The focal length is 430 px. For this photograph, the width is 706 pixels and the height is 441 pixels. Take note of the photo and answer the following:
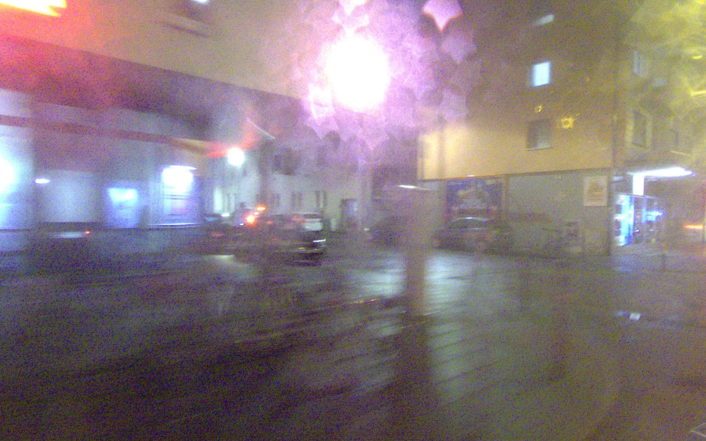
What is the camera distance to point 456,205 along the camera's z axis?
23459 mm

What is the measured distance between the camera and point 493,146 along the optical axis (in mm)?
21630

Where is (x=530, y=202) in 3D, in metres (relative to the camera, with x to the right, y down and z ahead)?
(8.41, -0.82, 20.18)

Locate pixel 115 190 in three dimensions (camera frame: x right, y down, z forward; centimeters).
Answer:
(-414, -51, 757)

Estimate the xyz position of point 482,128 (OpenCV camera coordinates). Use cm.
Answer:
(672, -458, 2214)

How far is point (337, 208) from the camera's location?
112 ft

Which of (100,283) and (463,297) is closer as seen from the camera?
(100,283)

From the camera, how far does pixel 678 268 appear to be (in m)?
13.3

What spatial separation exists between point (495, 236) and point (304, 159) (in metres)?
23.5

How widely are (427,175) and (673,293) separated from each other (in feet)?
56.7

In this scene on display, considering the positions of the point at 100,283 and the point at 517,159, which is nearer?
the point at 100,283

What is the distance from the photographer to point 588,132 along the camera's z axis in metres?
18.1

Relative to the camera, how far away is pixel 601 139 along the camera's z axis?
698 inches

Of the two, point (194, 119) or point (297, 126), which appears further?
point (297, 126)

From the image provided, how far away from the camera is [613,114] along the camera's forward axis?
1732 cm

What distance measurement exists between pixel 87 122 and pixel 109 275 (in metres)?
2.51

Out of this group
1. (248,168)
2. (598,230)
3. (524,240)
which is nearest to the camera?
(598,230)

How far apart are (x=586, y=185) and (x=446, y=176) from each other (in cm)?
696

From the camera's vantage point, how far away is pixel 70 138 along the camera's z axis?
706cm

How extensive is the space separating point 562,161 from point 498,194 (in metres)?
3.46

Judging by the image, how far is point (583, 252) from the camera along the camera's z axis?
17885mm

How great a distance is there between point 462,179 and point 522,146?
3.74m

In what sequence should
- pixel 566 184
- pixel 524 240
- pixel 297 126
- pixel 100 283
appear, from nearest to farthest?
pixel 100 283 → pixel 297 126 → pixel 566 184 → pixel 524 240
